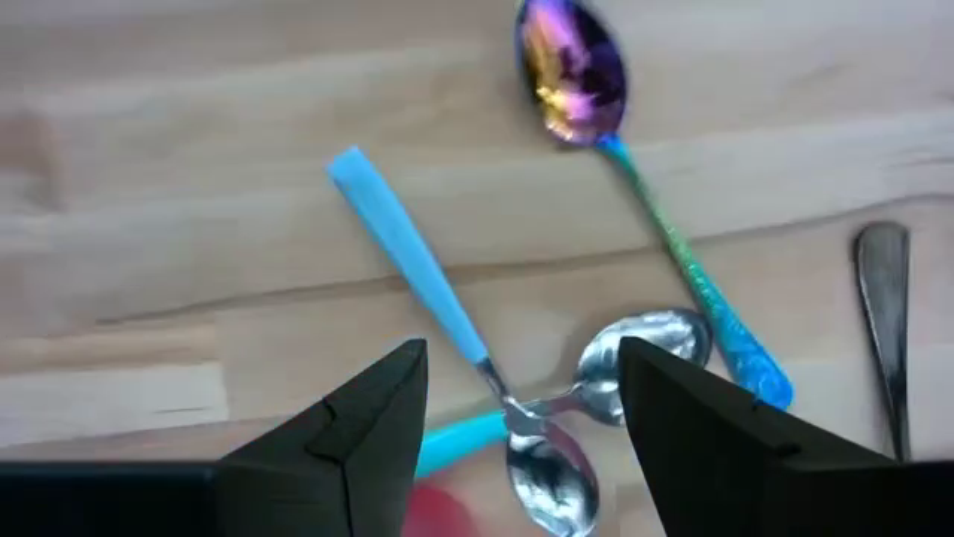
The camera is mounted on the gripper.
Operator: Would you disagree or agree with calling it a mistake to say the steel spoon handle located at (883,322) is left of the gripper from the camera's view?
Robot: Agree.
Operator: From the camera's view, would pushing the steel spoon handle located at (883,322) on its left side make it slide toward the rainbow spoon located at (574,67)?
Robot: No.
